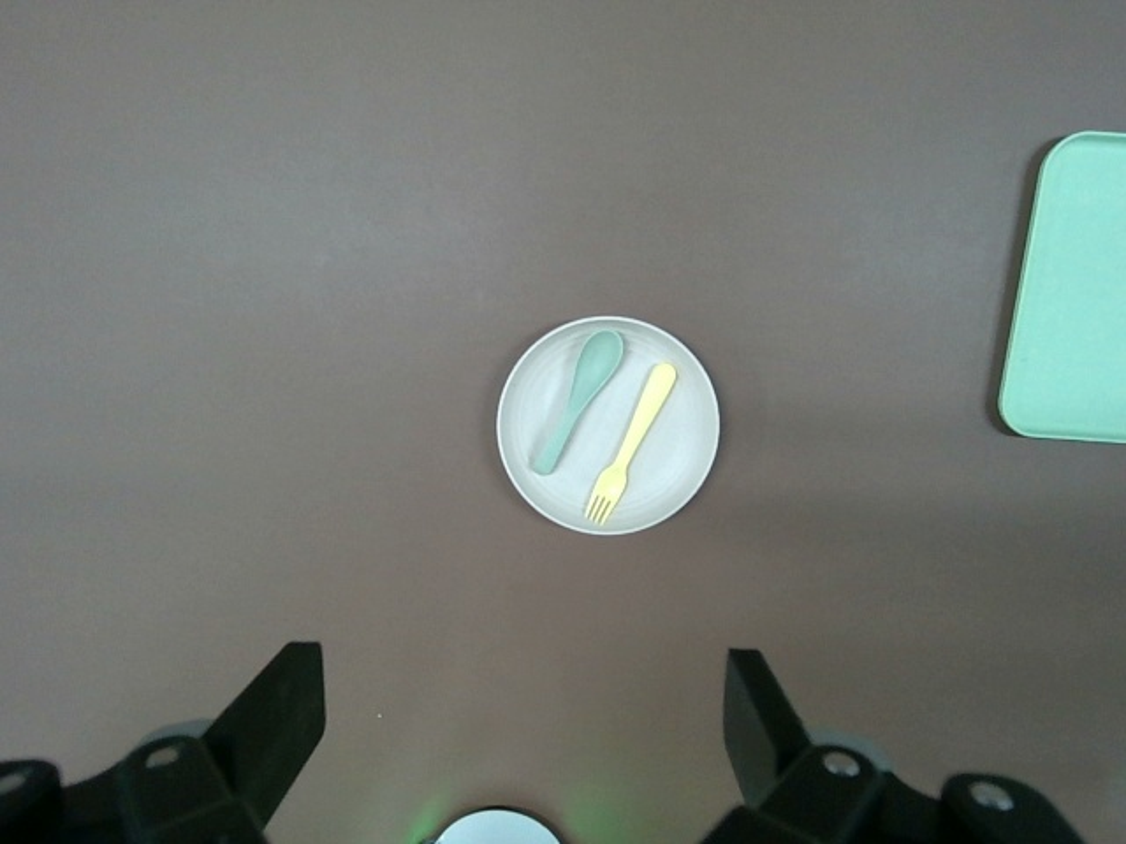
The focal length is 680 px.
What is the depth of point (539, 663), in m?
0.68
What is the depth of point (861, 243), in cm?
60.6
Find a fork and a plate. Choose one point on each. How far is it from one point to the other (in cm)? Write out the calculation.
Fork: at (611, 482), depth ≈ 63.6 cm
Plate: at (671, 466), depth ≈ 63.3 cm
Difference across the image ≈ 5.7 cm
Depth difference = 63.6 - 63.3 = 0.3 cm
Distance = √(difference across the image² + depth difference²) = √(5.7² + 0.3²) = 5.7 cm
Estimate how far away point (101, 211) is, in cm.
60.9
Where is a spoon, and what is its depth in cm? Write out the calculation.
Position in the image: (600, 356)
Opposite edges: (542, 473), (612, 331)
Span in pixels = √((612 - 542)² + (473 - 331)²) = 158 px
Physical span ≈ 14.5 cm
Distance from the camera = focal length × physical span / span in pixels = 680 × 14.5 / 158 = 62.4 cm
